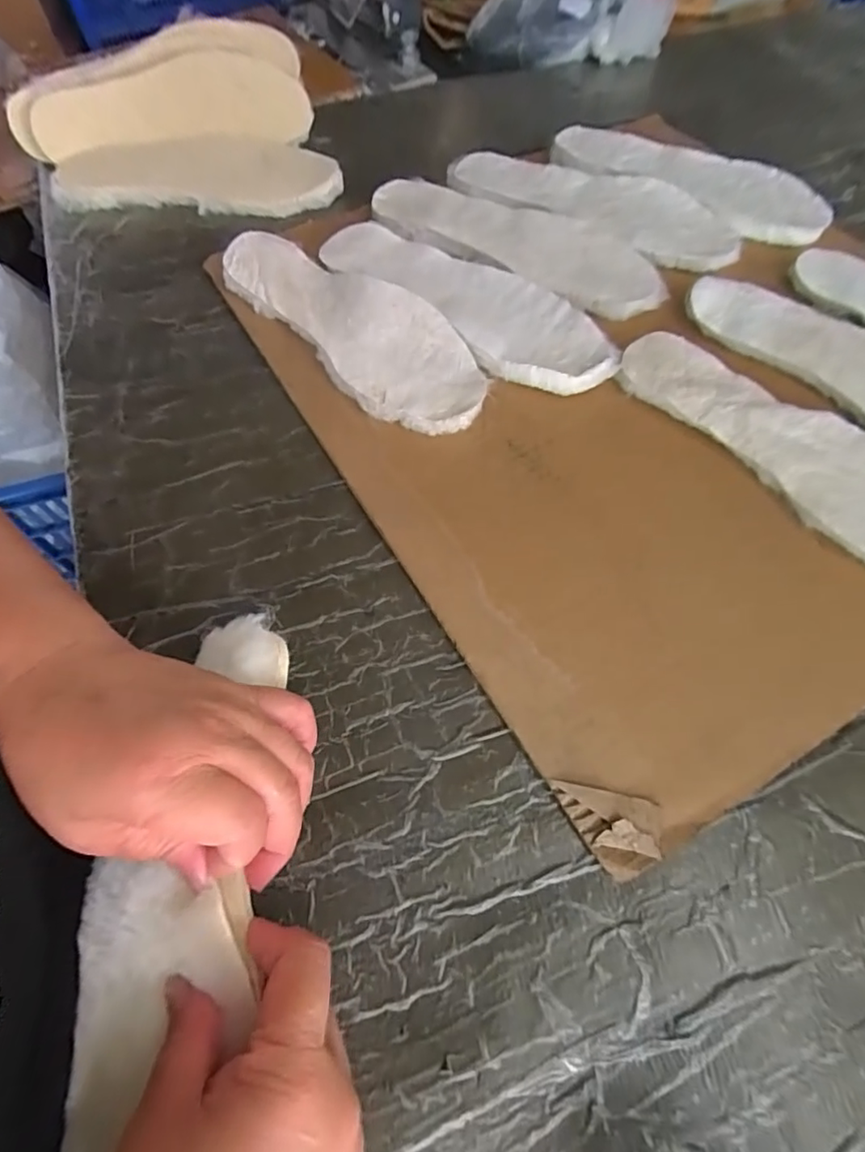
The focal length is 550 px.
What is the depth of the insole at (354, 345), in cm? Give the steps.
Edges: (248, 231), (470, 425)
Real span: about 24.0 cm
Span in the image = sqrt((470 - 248)^2 + (425 - 231)^2) = 295 px
Depth = focal length * real span / span in the image = 550 * 24.0 / 295 = 44.7 cm
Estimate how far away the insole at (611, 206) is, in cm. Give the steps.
Edges: (463, 156), (737, 258)
Real span: about 28.6 cm
Span in the image = sqrt((737 - 463)^2 + (258 - 156)^2) = 292 px
Depth = focal length * real span / span in the image = 550 * 28.6 / 292 = 53.9 cm
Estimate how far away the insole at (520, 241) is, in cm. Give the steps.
Edges: (384, 183), (665, 300)
Real span: about 27.7 cm
Span in the image = sqrt((665 - 384)^2 + (300 - 183)^2) = 304 px
Depth = focal length * real span / span in the image = 550 * 27.7 / 304 = 50.1 cm
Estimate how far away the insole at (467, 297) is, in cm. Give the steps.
Edges: (325, 242), (611, 376)
Real span: about 26.8 cm
Span in the image = sqrt((611 - 325)^2 + (376 - 242)^2) = 316 px
Depth = focal length * real span / span in the image = 550 * 26.8 / 316 = 46.6 cm
